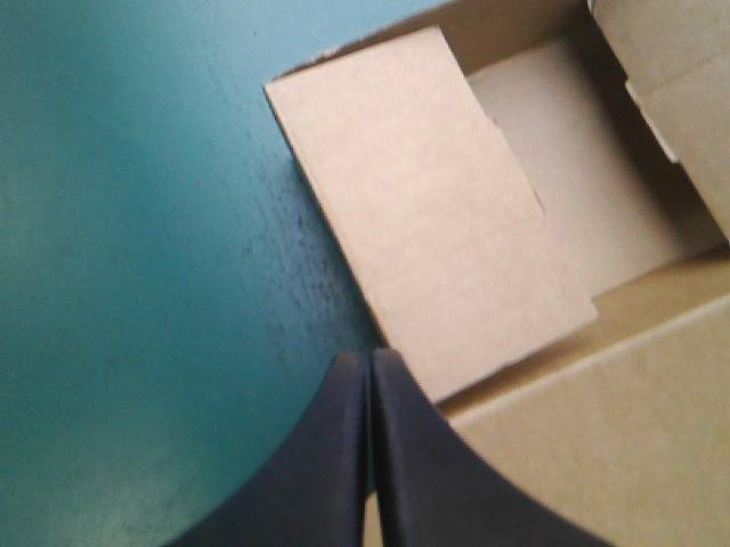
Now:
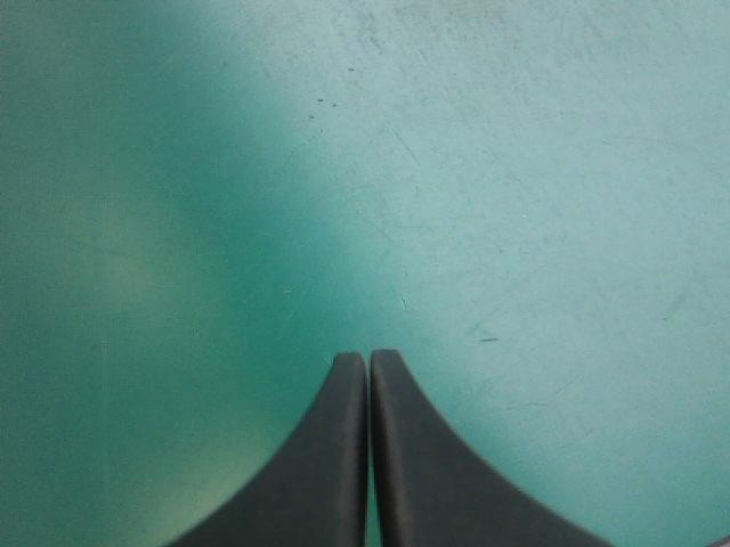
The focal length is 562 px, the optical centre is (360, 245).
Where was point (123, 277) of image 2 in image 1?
out of view
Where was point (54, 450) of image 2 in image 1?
out of view
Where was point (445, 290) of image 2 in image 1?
out of view
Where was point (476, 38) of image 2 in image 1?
hidden
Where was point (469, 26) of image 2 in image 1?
hidden
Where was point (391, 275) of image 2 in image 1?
out of view
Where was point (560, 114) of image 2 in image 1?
hidden
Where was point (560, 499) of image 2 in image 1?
out of view
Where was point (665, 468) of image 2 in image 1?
out of view
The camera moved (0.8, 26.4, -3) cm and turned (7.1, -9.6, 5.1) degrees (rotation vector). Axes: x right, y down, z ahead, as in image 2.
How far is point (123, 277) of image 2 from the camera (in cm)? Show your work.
Match in image 1: out of view, so can't triangulate
Depth ≈ 36.3 cm
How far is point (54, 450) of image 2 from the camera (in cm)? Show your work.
Match in image 1: out of view, so can't triangulate
Depth ≈ 33.6 cm
